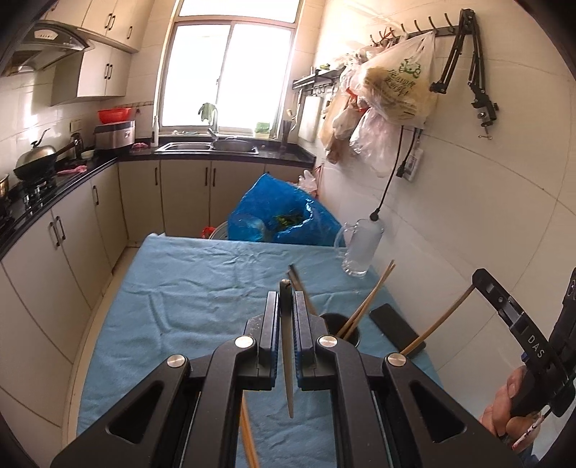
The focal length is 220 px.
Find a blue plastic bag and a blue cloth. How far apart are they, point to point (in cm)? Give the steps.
Blue plastic bag: pixel (270, 198), depth ≈ 88.6 cm
Blue cloth: pixel (187, 296), depth ≈ 44.3 cm
Gap across the image ≈ 33.2 cm
Depth gap = 88.6 − 44.3 = 44.3 cm
Distance = √(gap across the image² + depth gap²) = √(33.2² + 44.3²) = 55.4 cm
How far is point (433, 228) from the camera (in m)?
0.551
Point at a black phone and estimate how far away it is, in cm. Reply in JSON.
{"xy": [387, 319], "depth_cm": 47.8}
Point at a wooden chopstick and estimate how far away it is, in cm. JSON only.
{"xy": [460, 299], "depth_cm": 16.0}
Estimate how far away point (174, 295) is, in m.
0.436
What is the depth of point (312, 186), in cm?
132.3
